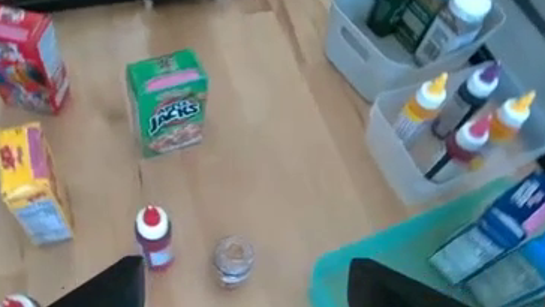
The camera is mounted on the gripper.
Suppose a robot drags the yellow carton at (30, 186) a little to the right. Relative to the image, is that away from the centre or toward the centre?
toward the centre
To centre the yellow carton at (30, 186), which direction would be counterproductive to pan, right or left?
right
